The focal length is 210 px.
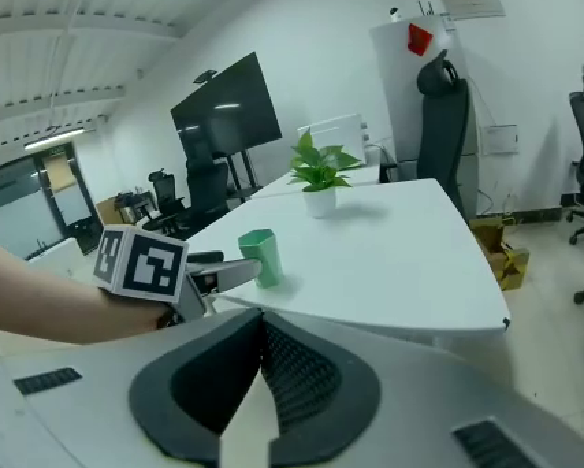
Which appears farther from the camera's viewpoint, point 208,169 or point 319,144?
point 208,169

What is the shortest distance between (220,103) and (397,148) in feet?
4.51

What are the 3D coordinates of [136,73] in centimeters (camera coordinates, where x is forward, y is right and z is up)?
(206.7, -236.9, 247.6)

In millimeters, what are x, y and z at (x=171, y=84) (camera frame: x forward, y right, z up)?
(1991, -1538, 1954)

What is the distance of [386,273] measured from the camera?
32.5 cm

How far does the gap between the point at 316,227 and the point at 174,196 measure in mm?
2794

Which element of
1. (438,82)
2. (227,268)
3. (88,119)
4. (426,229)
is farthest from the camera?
(88,119)

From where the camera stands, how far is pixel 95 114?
2596 millimetres

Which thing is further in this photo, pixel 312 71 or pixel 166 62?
pixel 166 62

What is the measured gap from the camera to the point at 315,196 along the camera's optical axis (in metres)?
0.53

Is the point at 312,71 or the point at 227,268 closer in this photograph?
the point at 227,268

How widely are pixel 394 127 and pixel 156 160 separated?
10.897 ft

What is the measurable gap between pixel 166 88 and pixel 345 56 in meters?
2.34

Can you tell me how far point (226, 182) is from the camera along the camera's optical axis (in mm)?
1674

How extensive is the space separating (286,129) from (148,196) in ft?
9.61

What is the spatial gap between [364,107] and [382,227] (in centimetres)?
150.8

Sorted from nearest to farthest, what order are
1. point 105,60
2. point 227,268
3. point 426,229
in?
point 227,268 < point 426,229 < point 105,60

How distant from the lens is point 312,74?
1.49 meters

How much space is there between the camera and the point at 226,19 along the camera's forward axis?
55.18 inches

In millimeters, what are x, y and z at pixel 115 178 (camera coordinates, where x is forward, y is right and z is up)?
(3423, -3830, 1141)

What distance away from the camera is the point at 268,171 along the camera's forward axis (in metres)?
2.13

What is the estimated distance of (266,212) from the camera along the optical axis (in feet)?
2.41

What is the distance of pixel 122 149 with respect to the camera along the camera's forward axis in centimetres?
306.7
